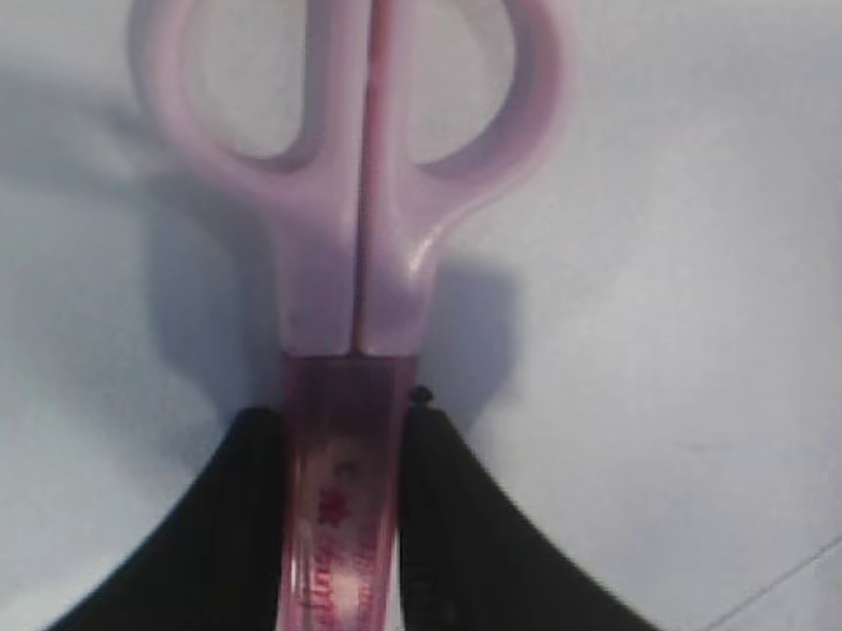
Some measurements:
Seen from the hand camera, aiming at the pink scissors calls for a shift up.
Measured sideways from the fingers, the position of the pink scissors is 0.1 cm to the right.
